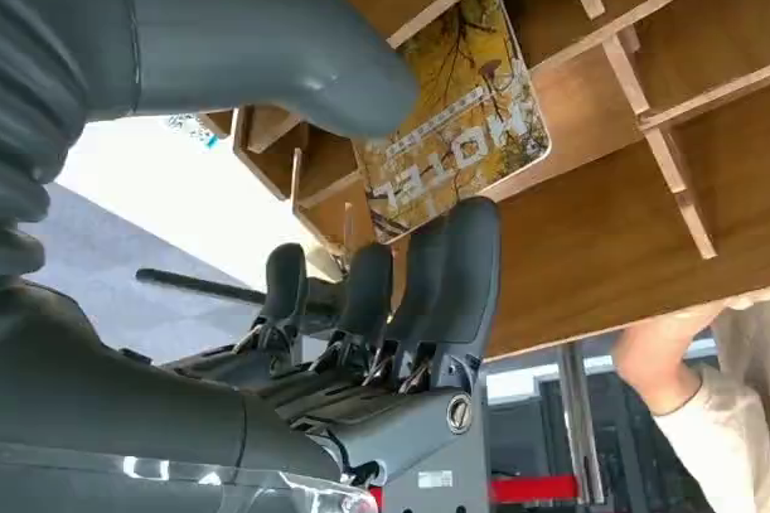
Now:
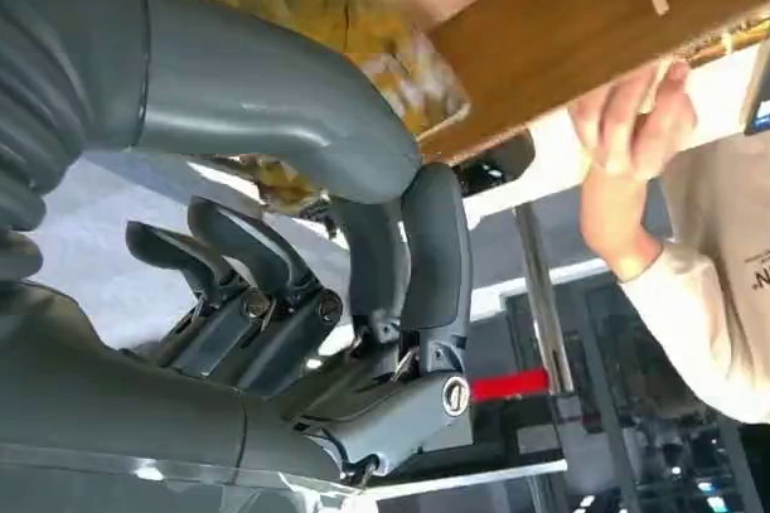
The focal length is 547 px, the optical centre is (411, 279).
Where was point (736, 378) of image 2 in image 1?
out of view
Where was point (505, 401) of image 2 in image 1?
[530, 508]
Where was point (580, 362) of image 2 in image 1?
[613, 454]
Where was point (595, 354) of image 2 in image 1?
[630, 449]
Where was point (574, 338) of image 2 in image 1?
[608, 429]
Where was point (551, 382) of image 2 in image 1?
[580, 490]
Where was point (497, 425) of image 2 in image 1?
out of view
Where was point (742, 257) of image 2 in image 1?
out of view
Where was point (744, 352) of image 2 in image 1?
out of view
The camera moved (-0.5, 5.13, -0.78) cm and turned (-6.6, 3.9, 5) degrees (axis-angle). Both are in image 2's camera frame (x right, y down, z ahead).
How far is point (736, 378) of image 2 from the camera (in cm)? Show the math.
Match in image 1: out of view, so can't triangulate
Estimated depth ≈ 66.9 cm
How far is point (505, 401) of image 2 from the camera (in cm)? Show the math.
Match in image 1: (530, 508)
Lens distortion: small
With the camera's turn undone = (530, 508) rotated by (6.6, -3.9, -5) degrees = (503, 426)
Shift in y = 426 − 401 = 25 px
Pixels from centre = 426 − 279 = 147 px
Depth = (focal length × move down − pixels from centre × move ahead) ÷ shift = (547 × 5.13 − 147 × (-0.78)) ÷ 25 = (2806.11 − (-114.66)) ÷ 25 = 2920.77 ÷ 25 = 116.8 cm
